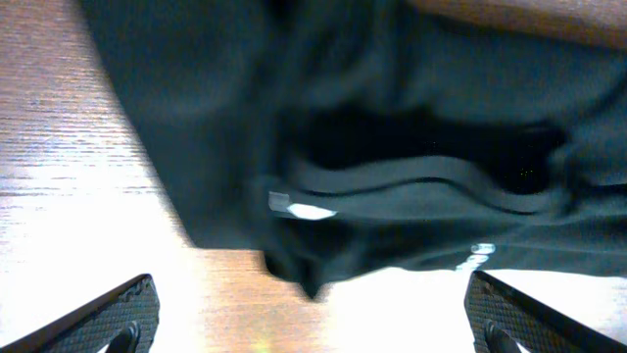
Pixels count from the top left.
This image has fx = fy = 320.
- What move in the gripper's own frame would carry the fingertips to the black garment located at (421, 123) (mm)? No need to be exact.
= 59 to the right, 22 up and 98 forward
